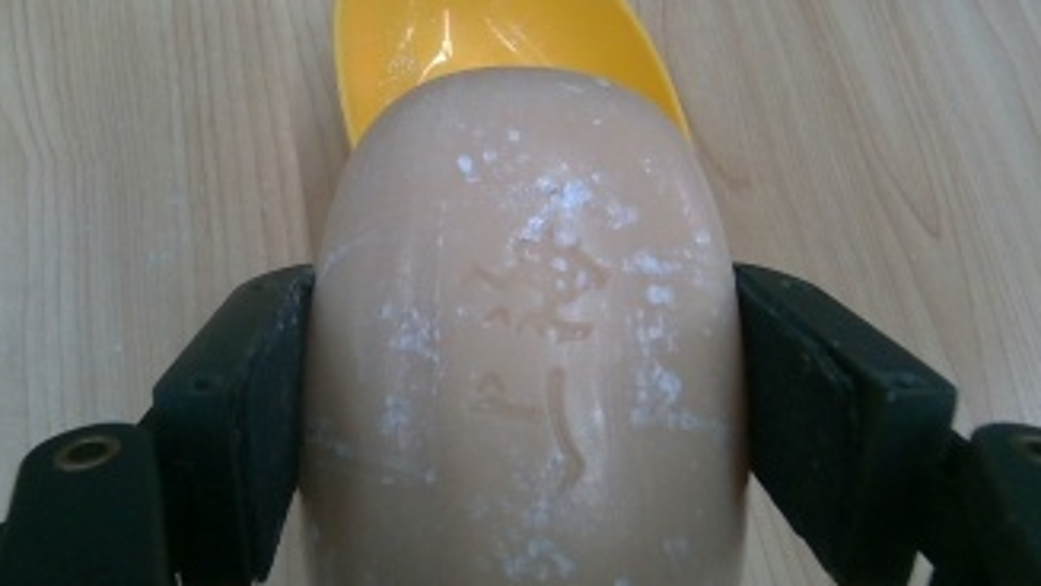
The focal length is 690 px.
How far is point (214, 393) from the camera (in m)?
0.065
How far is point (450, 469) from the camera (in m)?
0.068
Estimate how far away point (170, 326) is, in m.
0.189
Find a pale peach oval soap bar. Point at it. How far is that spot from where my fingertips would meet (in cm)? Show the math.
Where the fingertips would meet: at (517, 333), depth ≈ 11.2 cm
Pale peach oval soap bar: at (523, 463), depth ≈ 6.8 cm
Ahead = object depth - fingertip depth = 6.8 - 11.2 = -4.4 cm
Right of the fingertips ≈ -0.3 cm
Down from the fingertips ≈ 0.9 cm
Total distance = sqrt(ahead^2 + right^2 + down^2) = sqrt((-4.4)^2 + (-0.3)^2 + 0.9^2) = 4.5 cm
